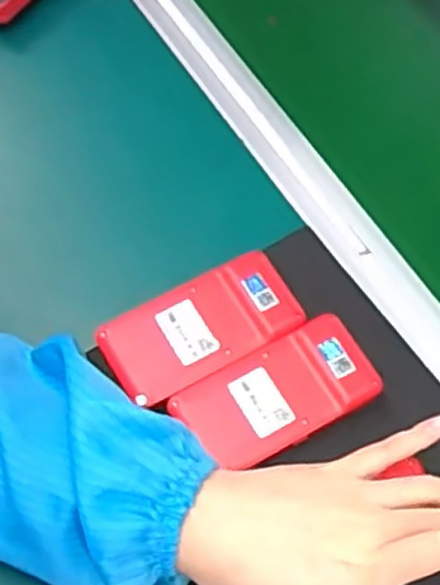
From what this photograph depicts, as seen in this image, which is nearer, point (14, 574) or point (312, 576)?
point (312, 576)

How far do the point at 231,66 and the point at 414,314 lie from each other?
262 millimetres

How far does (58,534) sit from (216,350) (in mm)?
148

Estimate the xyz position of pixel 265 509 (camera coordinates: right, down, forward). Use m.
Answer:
(0.023, 0.111, 0.396)

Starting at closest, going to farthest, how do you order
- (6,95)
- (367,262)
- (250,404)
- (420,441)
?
(420,441), (250,404), (367,262), (6,95)

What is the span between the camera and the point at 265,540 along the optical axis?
384 mm

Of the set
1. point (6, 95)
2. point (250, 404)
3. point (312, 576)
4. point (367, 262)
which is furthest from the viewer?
point (6, 95)

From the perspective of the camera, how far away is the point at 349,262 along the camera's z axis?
54.4cm

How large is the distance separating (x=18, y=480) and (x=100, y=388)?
0.06 m

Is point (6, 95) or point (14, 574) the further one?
point (6, 95)

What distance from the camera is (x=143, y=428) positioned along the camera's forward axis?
396 millimetres

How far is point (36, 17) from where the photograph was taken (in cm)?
64.7

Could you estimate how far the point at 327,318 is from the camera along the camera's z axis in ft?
1.62

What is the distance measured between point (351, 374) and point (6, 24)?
386 mm

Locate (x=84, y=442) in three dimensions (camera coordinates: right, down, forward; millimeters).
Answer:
(-65, 73, 381)

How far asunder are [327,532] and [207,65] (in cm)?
40.3

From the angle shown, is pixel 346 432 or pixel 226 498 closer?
pixel 226 498

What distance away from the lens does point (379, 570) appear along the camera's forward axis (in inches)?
14.63

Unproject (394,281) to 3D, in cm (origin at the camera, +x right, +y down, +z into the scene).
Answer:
(12.0, -0.7, 54.4)

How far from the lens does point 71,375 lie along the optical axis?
1.319ft

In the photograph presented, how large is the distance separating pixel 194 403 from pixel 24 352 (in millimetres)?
104

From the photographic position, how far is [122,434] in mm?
390

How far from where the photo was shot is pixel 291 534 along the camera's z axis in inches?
15.19
